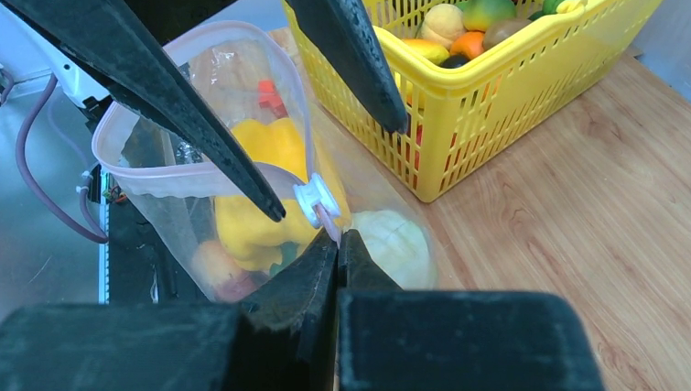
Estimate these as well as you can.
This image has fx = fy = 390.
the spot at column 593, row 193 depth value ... 49.1 cm.
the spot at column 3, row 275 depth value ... 49.7 cm.
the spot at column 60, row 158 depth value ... 59.9 cm.
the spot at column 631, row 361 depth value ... 38.4 cm.
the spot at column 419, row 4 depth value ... 61.6 cm.
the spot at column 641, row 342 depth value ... 39.2 cm.
